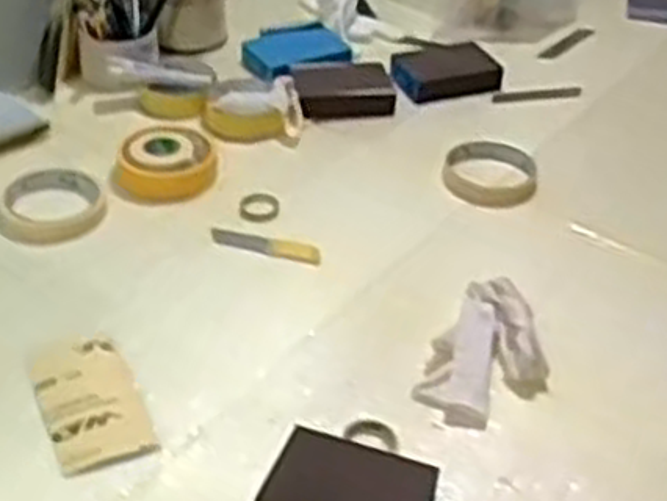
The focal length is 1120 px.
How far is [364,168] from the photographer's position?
1007mm

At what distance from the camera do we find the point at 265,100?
1.074 m

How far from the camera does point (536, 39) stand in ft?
4.043

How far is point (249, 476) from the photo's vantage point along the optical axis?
72.2cm

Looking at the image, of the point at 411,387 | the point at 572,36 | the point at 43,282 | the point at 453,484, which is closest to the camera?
the point at 453,484

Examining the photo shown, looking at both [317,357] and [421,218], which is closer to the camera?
[317,357]

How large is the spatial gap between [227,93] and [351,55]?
5.97 inches

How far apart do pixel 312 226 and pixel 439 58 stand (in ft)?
1.011

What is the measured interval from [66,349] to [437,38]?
594 millimetres

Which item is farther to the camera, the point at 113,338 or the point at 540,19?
the point at 540,19

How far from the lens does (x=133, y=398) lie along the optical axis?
777mm

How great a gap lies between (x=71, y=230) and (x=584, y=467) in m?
0.455

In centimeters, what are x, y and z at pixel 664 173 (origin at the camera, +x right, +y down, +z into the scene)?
(29.2, -6.8, 100.7)

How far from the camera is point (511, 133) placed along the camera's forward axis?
105.0 centimetres

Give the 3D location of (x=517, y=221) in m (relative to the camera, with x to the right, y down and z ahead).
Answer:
(0.155, -0.024, 0.955)

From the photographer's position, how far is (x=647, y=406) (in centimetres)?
79.4

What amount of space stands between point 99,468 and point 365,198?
359mm

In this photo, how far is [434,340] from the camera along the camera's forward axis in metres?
0.814

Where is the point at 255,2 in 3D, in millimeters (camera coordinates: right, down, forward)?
(-87, -277, 1248)

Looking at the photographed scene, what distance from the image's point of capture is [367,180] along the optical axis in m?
0.988

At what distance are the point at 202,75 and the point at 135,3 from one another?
0.382 feet

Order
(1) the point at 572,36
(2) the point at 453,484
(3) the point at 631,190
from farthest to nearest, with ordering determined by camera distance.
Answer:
(1) the point at 572,36, (3) the point at 631,190, (2) the point at 453,484
